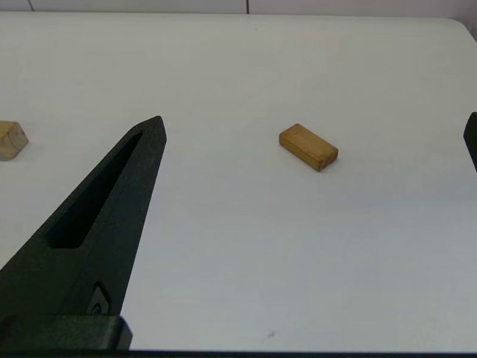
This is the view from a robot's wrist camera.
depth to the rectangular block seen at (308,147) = 39.6 centimeters
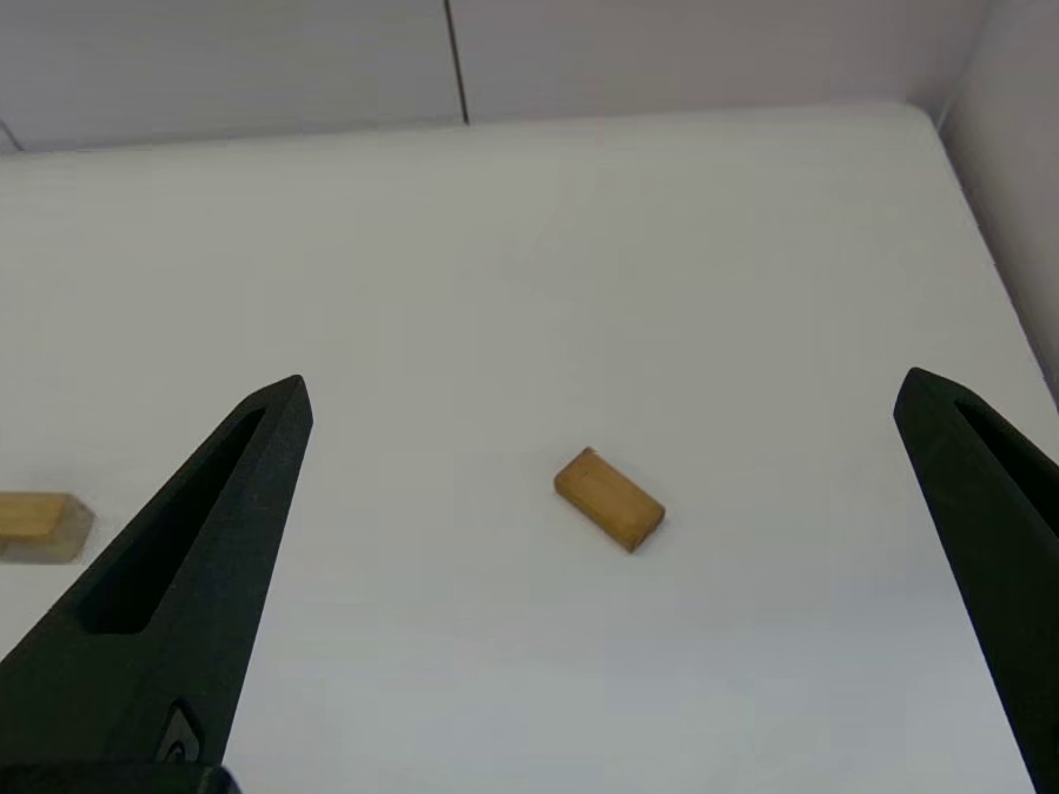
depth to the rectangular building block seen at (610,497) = 43.6 centimeters
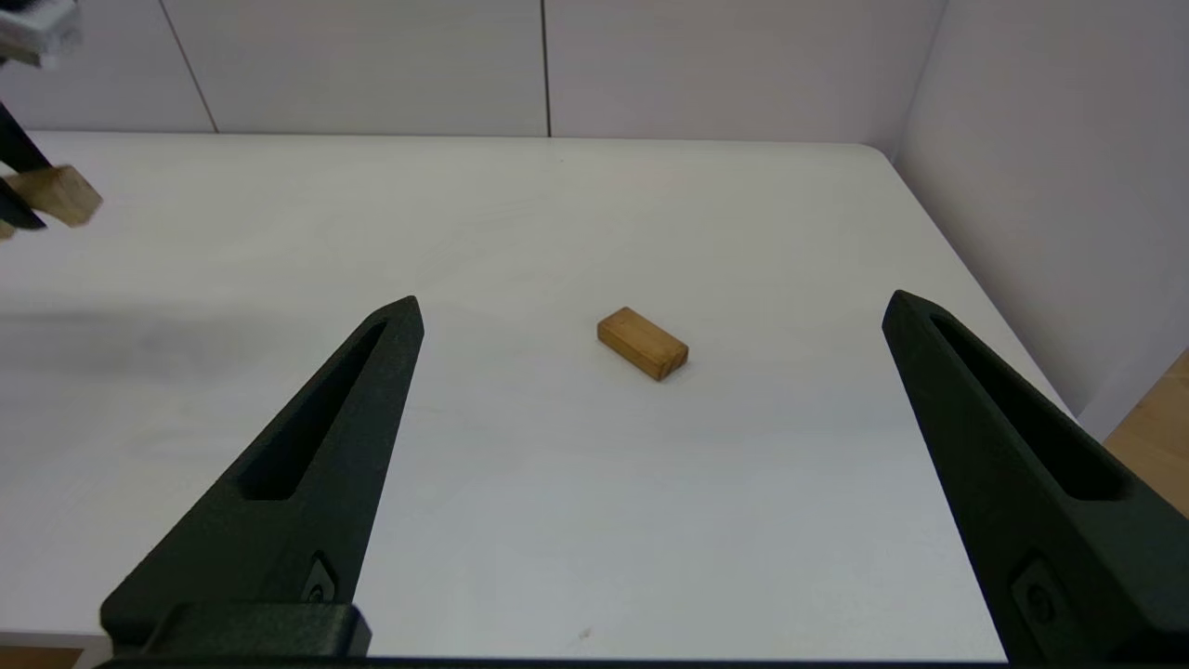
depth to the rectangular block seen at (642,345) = 39.6 centimeters
